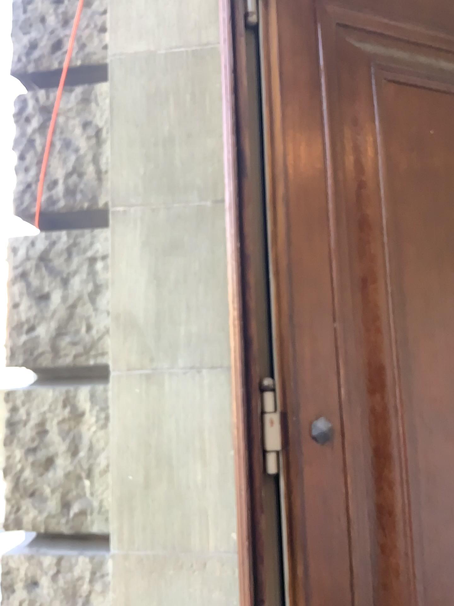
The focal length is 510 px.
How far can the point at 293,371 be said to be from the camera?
130cm

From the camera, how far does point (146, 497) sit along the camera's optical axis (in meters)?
1.48

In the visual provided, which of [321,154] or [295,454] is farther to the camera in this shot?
[321,154]

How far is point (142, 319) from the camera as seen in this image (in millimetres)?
1540

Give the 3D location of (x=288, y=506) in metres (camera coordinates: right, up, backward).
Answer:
(0.15, -0.51, -1.25)

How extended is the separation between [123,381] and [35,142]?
882 millimetres

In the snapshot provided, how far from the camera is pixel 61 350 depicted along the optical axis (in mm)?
1649

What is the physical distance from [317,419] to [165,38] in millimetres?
1263

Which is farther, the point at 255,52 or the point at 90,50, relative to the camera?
the point at 90,50

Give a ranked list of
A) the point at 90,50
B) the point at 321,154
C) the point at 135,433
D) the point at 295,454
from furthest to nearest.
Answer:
the point at 90,50
the point at 135,433
the point at 321,154
the point at 295,454

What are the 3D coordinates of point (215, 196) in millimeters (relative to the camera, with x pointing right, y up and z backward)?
(-33, 304, -1564)

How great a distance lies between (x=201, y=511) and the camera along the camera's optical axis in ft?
4.78

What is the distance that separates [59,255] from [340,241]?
90cm

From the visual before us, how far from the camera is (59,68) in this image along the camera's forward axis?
1.77 m

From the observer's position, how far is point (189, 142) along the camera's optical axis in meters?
1.60

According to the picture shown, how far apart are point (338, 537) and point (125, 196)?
113cm

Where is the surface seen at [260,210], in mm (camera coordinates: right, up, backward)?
(93, 233, -1396)

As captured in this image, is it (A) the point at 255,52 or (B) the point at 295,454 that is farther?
(A) the point at 255,52

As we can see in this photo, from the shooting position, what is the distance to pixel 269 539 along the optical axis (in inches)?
50.4

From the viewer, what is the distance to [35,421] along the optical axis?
163 cm

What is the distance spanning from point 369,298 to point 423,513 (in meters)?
0.60

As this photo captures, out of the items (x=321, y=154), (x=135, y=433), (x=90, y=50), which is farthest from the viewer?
(x=90, y=50)

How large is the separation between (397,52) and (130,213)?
947 mm
